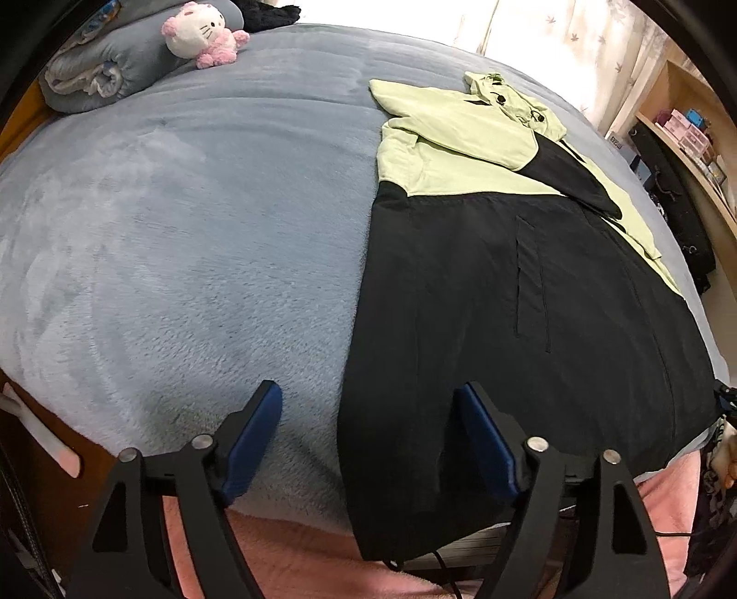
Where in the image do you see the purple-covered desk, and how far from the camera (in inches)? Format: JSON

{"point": null, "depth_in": null}

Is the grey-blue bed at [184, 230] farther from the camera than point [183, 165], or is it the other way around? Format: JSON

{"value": "point [183, 165]"}

